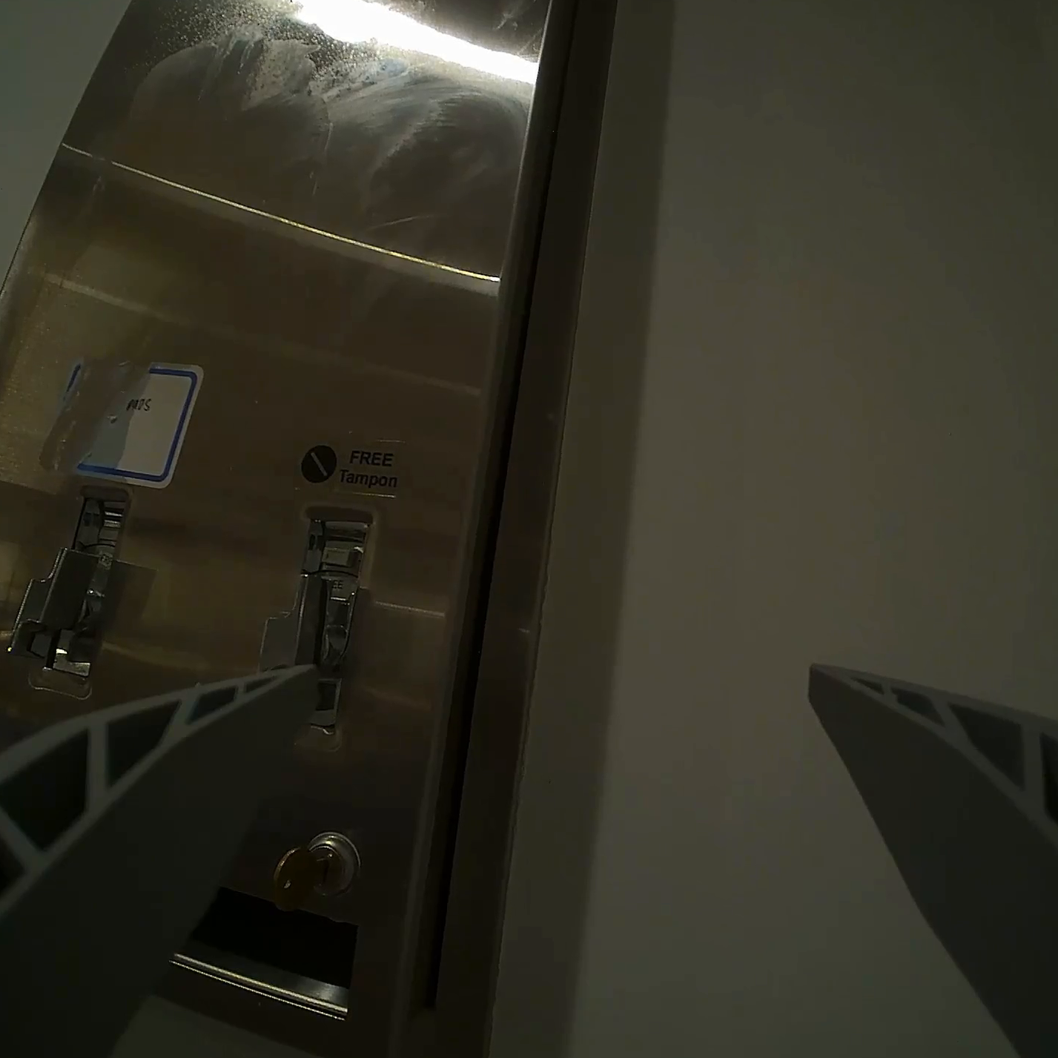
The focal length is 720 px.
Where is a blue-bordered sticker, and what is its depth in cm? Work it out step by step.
Location: (139, 439)
Endpoints: (122, 480), (158, 363)
Span in pixels = √((158 − 122)² + (480 − 363)²) = 122 px
Actual span ≈ 5.7 cm
Distance from the camera = focal length × actual span ÷ span in pixels = 720 × 5.7 ÷ 122 = 33.6 cm
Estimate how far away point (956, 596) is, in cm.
29.3
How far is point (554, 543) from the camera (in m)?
0.329
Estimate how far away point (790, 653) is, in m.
0.299
